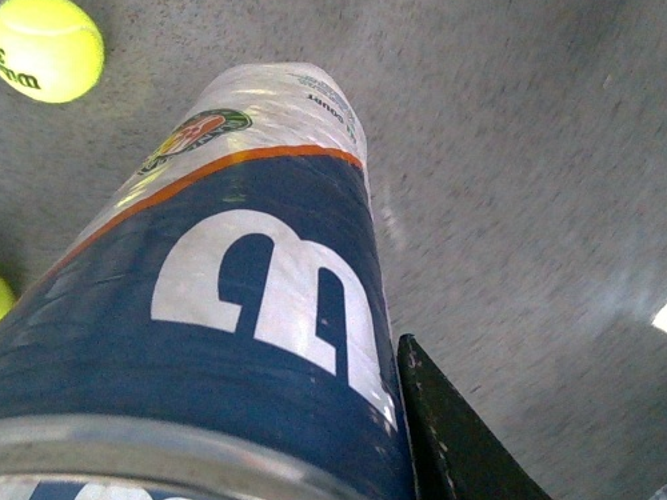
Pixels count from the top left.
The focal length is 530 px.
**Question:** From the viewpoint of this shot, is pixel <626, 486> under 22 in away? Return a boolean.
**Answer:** true

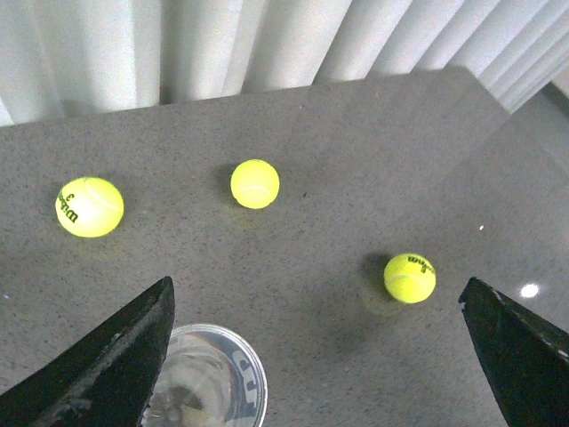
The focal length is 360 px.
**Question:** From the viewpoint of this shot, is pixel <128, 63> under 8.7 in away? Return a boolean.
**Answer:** false

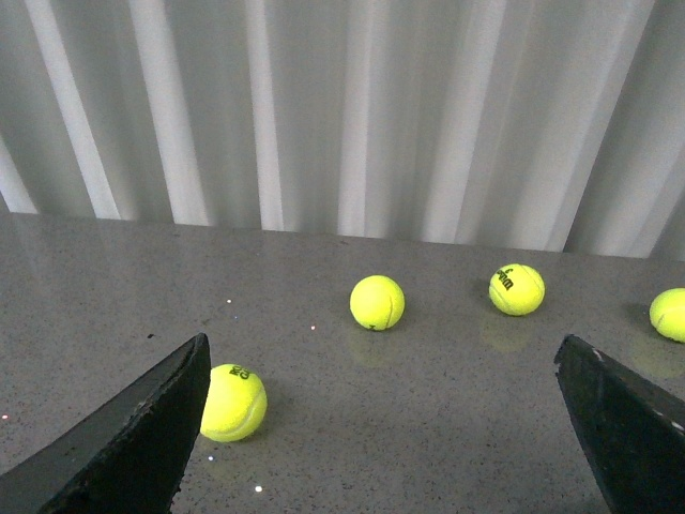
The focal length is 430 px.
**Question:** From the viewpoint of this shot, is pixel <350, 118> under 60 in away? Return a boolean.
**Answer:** true

